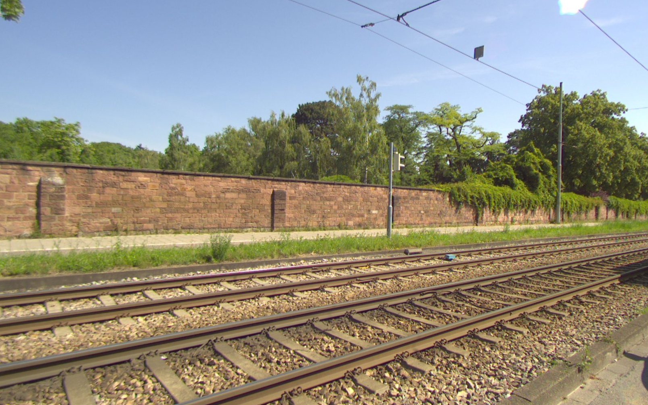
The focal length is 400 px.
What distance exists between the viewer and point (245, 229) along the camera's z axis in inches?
602

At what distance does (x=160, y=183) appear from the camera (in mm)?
13455

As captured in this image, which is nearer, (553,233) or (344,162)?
(553,233)

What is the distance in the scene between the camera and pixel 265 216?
15.8 meters

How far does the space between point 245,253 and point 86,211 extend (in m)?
6.11

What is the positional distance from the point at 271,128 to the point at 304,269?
4238cm

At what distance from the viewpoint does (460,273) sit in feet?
29.2

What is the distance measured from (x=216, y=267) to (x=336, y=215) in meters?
10.0

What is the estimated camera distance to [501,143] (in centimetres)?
4882

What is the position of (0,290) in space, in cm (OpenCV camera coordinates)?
(-493, 130, 634)

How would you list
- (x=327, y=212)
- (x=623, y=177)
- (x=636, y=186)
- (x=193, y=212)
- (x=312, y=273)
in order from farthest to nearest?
(x=636, y=186), (x=623, y=177), (x=327, y=212), (x=193, y=212), (x=312, y=273)

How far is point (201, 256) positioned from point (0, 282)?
3.26 m

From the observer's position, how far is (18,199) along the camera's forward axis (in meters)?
11.3

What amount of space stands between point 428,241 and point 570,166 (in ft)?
139

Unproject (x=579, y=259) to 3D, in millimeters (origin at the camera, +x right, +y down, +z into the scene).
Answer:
(7678, 1641, 11671)

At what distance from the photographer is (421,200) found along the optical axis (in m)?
21.6

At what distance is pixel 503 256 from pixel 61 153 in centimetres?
7013

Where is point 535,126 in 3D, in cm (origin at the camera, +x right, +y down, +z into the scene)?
(2994, -1033, 5547)

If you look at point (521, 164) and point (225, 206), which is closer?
point (225, 206)

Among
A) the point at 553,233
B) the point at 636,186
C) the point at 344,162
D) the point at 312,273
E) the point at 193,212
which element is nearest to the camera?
the point at 312,273

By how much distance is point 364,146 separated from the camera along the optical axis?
1580 inches

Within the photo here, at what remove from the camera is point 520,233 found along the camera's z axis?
17.3 m

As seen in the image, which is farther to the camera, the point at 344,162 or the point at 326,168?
the point at 326,168
